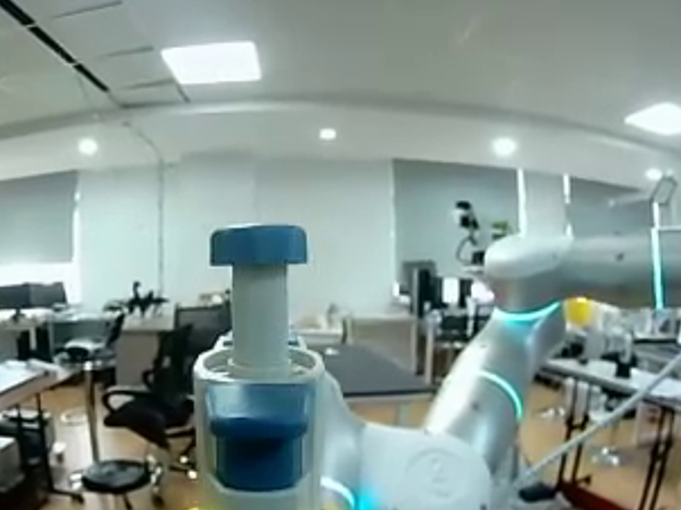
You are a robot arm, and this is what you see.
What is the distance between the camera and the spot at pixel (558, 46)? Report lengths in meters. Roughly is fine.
It's 2.59 meters away.
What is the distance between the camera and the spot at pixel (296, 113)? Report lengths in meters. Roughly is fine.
It's 3.94 meters away.
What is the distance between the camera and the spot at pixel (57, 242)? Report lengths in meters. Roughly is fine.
It's 4.98 meters away.
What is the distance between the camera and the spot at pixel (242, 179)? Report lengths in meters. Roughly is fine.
It's 5.23 meters away.
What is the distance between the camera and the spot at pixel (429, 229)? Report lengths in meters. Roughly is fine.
It's 5.66 meters away.
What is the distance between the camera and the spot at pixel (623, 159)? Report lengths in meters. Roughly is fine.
It's 4.61 meters away.
